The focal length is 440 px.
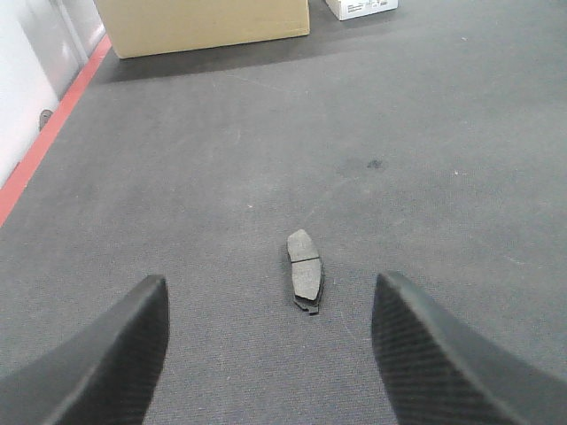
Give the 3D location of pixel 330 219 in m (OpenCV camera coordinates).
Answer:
(0.072, 0.033, 0.549)

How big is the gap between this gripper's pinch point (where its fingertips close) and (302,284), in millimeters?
352

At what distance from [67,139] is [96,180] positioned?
16.5 centimetres

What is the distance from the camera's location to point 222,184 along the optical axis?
2.076ft

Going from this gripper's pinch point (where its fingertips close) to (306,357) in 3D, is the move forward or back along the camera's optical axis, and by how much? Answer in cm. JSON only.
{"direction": "forward", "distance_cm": 29.7}

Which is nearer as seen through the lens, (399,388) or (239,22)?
(399,388)

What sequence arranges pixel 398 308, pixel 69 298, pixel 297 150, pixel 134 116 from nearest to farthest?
1. pixel 398 308
2. pixel 69 298
3. pixel 297 150
4. pixel 134 116

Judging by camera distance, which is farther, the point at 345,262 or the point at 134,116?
the point at 134,116

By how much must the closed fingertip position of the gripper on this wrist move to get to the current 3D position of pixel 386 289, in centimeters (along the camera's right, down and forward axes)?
(2.8, -0.6, -1.2)

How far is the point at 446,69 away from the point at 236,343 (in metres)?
0.62

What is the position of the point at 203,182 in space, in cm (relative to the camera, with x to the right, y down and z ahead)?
(-10.3, -1.4, 64.3)

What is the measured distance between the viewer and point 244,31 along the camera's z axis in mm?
983

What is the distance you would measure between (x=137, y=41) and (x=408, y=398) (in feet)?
3.43

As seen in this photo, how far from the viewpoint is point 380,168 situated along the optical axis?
1.995 feet

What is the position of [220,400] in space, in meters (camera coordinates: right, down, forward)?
(-0.048, 0.189, 0.399)

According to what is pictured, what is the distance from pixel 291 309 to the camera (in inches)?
18.04

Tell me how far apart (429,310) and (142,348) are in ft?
0.21

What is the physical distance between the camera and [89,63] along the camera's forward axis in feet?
3.50

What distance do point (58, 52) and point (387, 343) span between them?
1.08m

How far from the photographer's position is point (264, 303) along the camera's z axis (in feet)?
1.54

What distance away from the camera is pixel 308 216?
55.7 centimetres

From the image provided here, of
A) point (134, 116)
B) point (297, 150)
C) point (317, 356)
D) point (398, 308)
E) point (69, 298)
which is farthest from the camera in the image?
point (134, 116)

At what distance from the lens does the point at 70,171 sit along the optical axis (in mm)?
718

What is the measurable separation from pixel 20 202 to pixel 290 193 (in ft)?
1.36

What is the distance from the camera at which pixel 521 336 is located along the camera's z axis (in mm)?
401

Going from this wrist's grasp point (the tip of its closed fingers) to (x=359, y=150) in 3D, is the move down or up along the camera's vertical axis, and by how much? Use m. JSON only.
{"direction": "up", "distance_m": 0.093}
